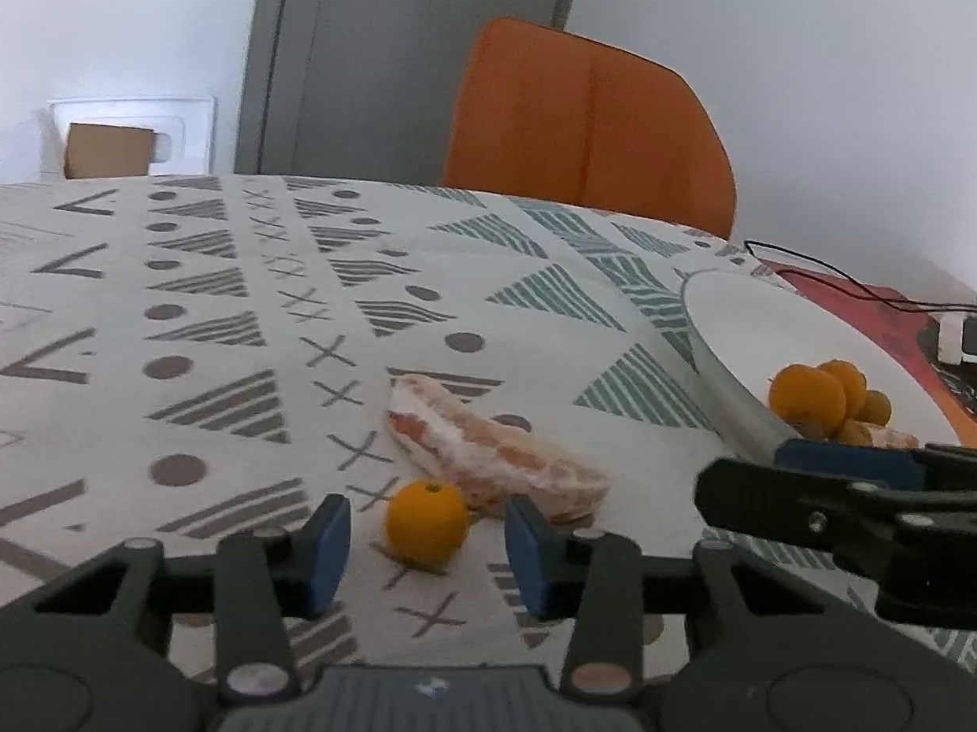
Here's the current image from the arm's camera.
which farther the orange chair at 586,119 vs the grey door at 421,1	grey door
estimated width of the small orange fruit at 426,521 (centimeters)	2.5
